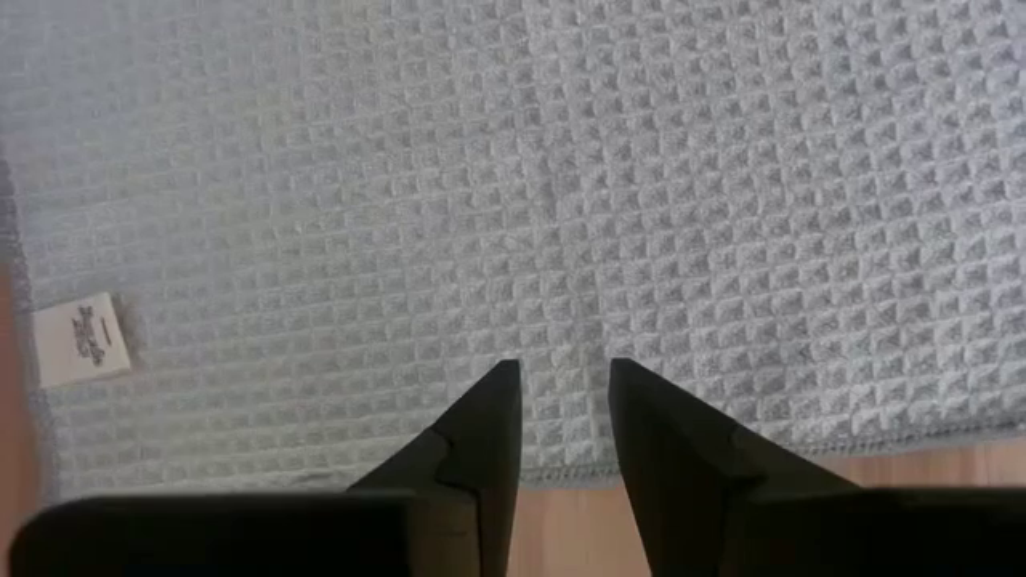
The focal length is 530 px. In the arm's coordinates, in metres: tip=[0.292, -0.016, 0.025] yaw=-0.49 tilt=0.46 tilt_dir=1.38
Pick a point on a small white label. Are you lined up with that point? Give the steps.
Small white label: at (79, 340)
Spot straight below the gripper: (578, 369)
Offset right in the image ≈ -0.155 m
Offset up in the image ≈ 0.007 m
Image right, in the arm's axes = (cos(yaw), sin(yaw)) = (cos(-0.49), sin(-0.49)) = (0.882, -0.471)
Image up, in the arm's axes = (-sin(yaw), cos(yaw)) = (0.471, 0.882)
Move = offset right * image right + offset up * image up = -0.155 * (0.882, -0.471) + 0.007 * (0.471, 0.882) = (-0.133, 0.079) m
New position = tip + move = (0.292, -0.016) + (-0.133, 0.079) = (0.159, 0.063) m
Length of the move = sqrt((-0.133)^2 + 0.079^2) = 0.155 m
Lined up (within 0.02 m)? 0.155 >= 0.02, so no
